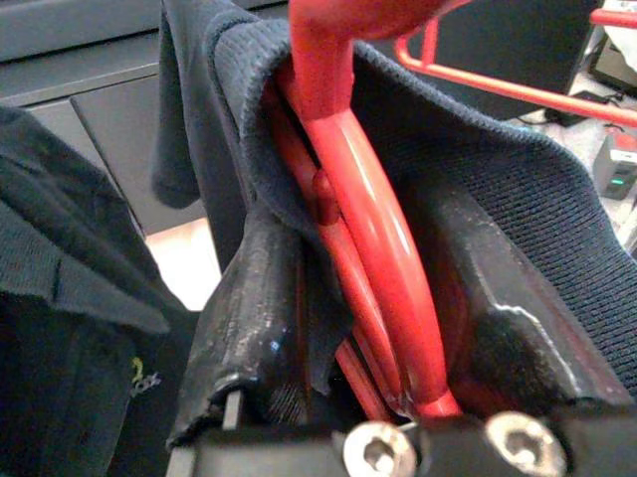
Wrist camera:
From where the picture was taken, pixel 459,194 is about 8 cm away.
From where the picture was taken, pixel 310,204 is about 7 cm away.
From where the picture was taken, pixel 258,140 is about 7 cm away.
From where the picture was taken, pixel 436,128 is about 8 cm away.
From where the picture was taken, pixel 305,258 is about 7 cm away.
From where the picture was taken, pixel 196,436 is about 6 cm away.
